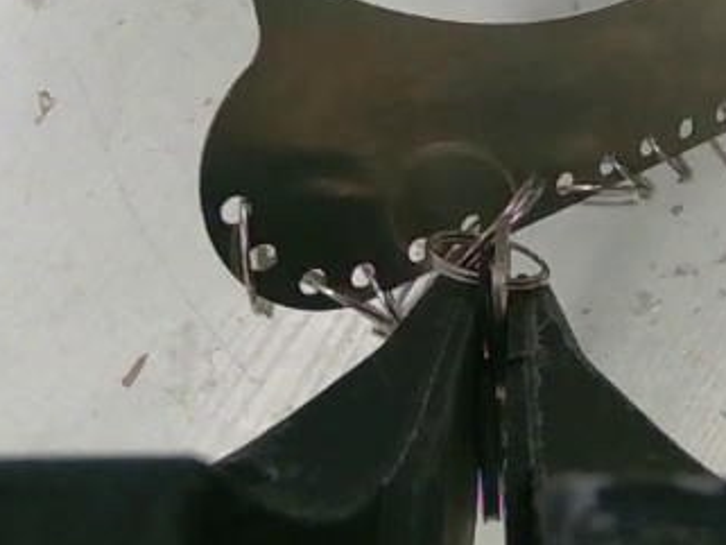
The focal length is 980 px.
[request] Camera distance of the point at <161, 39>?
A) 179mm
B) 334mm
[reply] B
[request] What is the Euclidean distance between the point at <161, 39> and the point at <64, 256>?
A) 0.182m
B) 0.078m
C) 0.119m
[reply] B
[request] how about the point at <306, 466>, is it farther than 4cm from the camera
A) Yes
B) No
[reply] A
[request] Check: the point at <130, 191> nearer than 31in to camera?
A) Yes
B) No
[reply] A
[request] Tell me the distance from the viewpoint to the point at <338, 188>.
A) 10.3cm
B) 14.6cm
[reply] B
